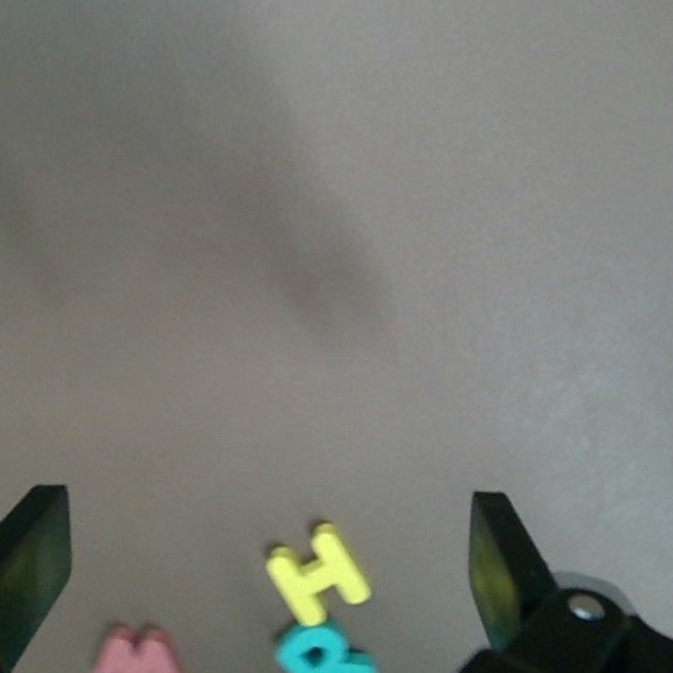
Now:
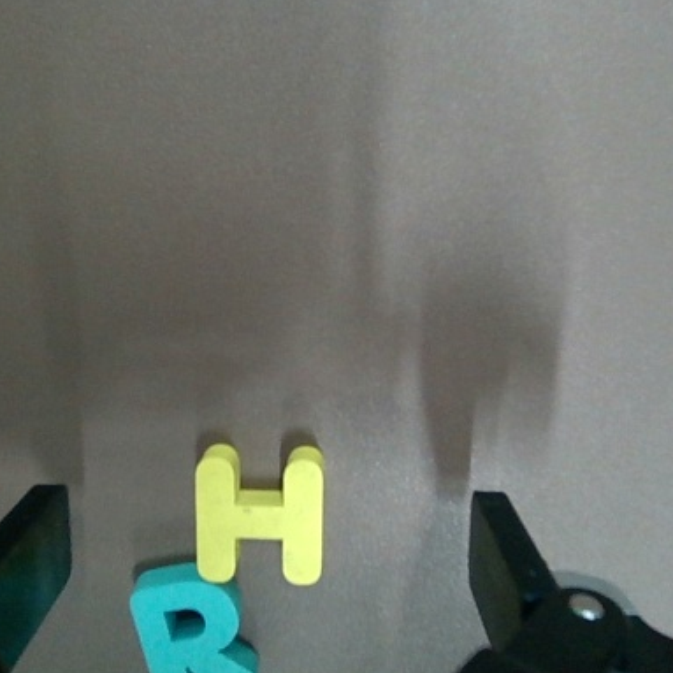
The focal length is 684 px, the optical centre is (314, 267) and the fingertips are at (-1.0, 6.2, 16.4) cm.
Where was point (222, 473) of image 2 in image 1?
[284, 564]
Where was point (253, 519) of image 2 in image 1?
[314, 579]
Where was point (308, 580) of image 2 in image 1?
[363, 598]
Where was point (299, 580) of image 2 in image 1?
[358, 600]
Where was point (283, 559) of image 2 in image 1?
[342, 594]
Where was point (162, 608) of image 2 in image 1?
[297, 653]
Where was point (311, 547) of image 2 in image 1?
[355, 580]
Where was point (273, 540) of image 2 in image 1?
[331, 586]
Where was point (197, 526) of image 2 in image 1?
[286, 597]
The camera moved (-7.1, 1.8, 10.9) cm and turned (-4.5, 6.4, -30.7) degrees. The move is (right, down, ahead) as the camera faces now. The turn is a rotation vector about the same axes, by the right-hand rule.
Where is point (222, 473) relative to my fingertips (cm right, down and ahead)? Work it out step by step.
In image 1: (284, 564)
Lens distortion: small
With the camera's turn undone = (284, 564) rotated by (4.5, -6.4, 30.7) degrees = (79, 435)
Shift in x = 79 − 222 = -143 px
Pixels from centre = 79 − 314 = -235 px
Depth = (focal length × move right − pixels from centre × move ahead) / shift = (684 × (-7.1) − (-235) × 10.9) / (-143) = (-4856.4 − (-2561.5)) / (-143) = -2294.9 / (-143) = 16.0 cm
Right of the camera = (x − centre x) × depth / focal length = (222 − 314) × 16.0 / 684 = -2.2 cm
Down from the camera = (y − centre y) × depth / focal length = (473 − 267) × 16.0 / 684 = 4.8 cm
From the fingertips = (right, down, depth) − fingertips = (-2.2, 4.8, 16.0) − (-1.0, 6.2, 16.4) = (-1.2, -1.4, -0.4) cm
Is that point where the fingertips would close? maybe
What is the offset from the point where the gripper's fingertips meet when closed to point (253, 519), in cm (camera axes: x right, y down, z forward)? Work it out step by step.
In image 1: (314, 579)
Lens distortion: small
With the camera's turn undone = (314, 579) rotated by (4.5, -6.4, 30.7) degrees = (98, 461)
Shift in x = 98 − 253 = -155 px
Pixels from centre = 98 − 314 = -216 px
Depth = (focal length × move right − pixels from centre × move ahead) / shift = (684 × (-7.1) − (-216) × 10.9) / (-155) = (-4856.4 − (-2354.4)) / (-155) = -2502 / (-155) = 16.1 cm
Right of the camera = (x − centre x) × depth / focal length = (253 − 314) × 16.1 / 684 = -1.4 cm
Down from the camera = (y − centre y) × depth / focal length = (519 − 267) × 16.1 / 684 = 5.9 cm
From the fingertips = (right, down, depth) − fingertips = (-1.4, 5.9, 16.1) − (-1.0, 6.2, 16.4) = (-0.4, -0.3, -0.3) cm
Is that point where the fingertips would close? yes
